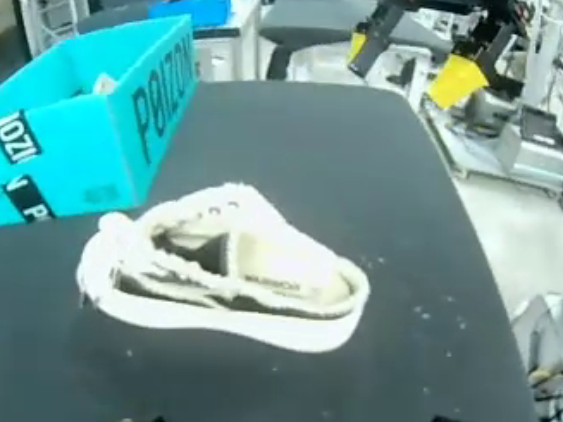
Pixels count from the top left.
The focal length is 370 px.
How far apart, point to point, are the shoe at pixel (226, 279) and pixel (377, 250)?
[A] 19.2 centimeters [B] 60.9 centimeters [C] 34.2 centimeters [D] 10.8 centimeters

A

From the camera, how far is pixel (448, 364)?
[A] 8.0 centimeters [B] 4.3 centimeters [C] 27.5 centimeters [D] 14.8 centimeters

C

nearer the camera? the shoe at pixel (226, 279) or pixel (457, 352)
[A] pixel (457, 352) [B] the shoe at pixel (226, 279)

B

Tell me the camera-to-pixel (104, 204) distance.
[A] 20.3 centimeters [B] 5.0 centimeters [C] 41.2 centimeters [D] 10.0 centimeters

C

